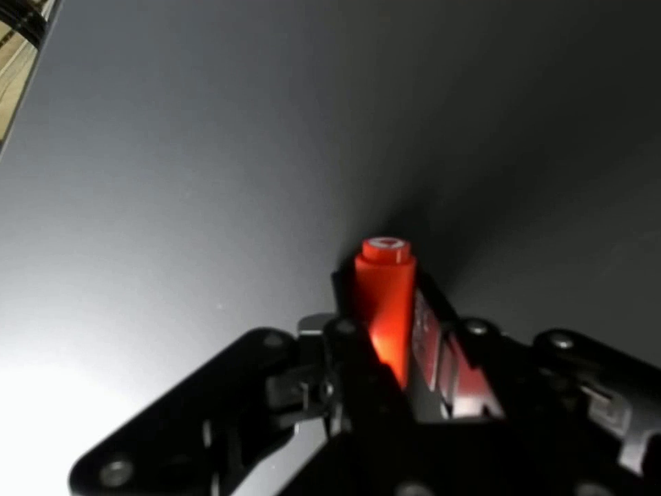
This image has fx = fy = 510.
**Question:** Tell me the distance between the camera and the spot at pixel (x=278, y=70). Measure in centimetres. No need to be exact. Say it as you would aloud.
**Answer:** Sixteen centimetres

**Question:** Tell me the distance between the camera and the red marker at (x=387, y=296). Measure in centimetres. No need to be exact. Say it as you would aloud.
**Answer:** Sixteen centimetres

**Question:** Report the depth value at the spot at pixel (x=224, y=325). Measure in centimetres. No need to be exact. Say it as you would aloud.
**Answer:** Eighteen centimetres

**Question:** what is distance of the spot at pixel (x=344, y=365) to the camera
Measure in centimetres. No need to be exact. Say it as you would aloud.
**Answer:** Ten centimetres

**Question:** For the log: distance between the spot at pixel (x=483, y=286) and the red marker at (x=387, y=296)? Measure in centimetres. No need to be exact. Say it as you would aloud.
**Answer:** Four centimetres

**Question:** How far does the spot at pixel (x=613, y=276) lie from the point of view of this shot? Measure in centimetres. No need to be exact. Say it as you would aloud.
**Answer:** Eighteen centimetres

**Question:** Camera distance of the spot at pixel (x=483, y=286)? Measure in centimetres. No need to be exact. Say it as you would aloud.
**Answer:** Eighteen centimetres

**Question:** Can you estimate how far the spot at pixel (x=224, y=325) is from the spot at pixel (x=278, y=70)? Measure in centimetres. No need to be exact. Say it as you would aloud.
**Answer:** Nine centimetres

